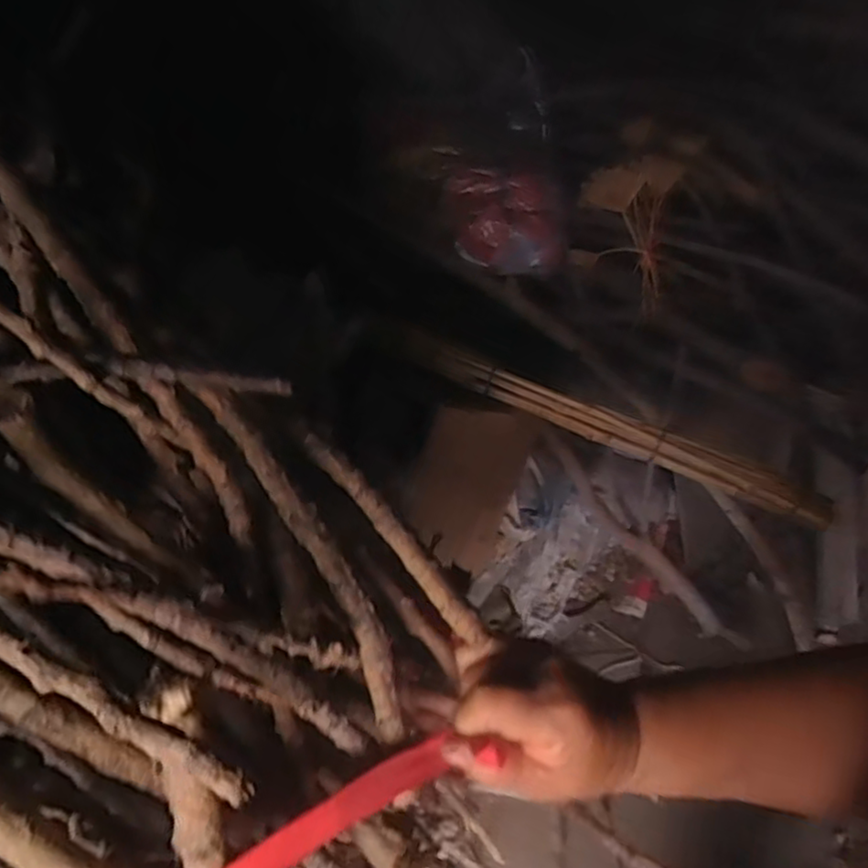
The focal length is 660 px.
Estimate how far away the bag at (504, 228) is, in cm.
96.7
